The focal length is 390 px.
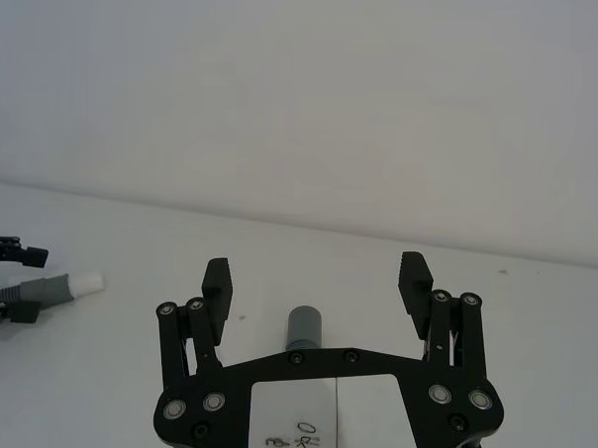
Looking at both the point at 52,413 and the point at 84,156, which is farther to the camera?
the point at 84,156

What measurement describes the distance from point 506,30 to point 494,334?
0.27m

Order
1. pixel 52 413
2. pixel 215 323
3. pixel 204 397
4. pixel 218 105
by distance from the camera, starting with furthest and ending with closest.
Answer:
pixel 218 105 > pixel 52 413 > pixel 215 323 > pixel 204 397

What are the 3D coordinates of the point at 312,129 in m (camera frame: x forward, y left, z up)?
(0.418, -0.014, 0.102)

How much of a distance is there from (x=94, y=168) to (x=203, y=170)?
154 millimetres

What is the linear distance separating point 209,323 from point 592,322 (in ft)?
1.26

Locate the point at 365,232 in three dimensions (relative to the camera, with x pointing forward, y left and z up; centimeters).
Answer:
(47.1, -8.1, -1.1)

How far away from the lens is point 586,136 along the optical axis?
14.53 inches

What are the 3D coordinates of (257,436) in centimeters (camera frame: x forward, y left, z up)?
(9.8, 1.0, -5.4)

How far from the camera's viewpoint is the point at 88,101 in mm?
455

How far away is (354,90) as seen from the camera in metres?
0.39

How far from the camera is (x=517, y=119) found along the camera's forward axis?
37.2 centimetres

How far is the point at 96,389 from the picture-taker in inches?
11.46

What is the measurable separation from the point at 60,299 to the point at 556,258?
0.52m

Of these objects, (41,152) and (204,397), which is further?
(41,152)

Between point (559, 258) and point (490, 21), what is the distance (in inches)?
10.81

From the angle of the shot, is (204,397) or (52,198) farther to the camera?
(52,198)

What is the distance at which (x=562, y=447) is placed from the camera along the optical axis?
0.26 metres

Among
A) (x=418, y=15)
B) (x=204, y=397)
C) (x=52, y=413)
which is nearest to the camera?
(x=204, y=397)

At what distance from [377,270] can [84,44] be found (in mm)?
399

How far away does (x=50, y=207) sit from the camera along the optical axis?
1.618ft

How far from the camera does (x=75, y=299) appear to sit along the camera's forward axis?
1.188 ft

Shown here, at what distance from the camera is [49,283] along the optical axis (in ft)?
1.12
